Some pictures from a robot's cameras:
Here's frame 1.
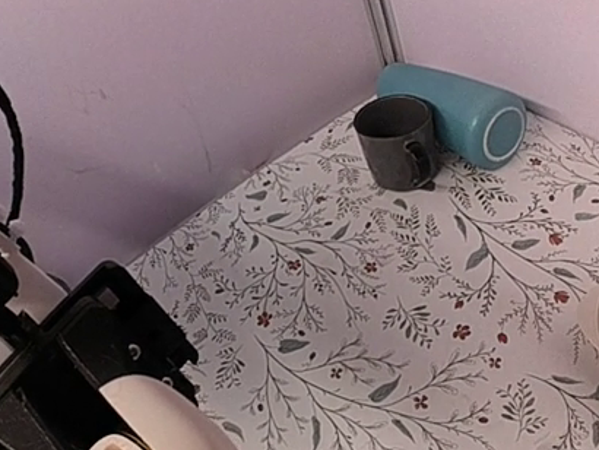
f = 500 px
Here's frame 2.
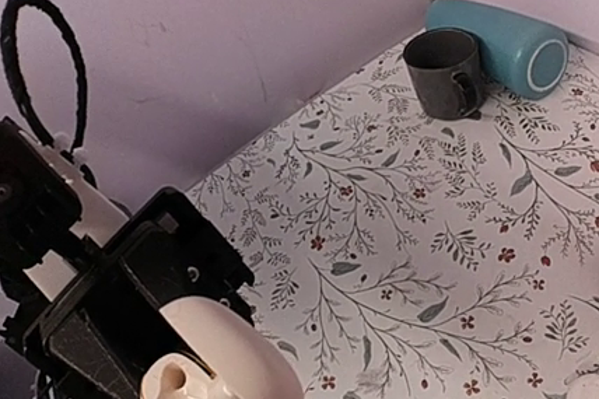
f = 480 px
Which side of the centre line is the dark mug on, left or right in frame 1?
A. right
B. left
A.
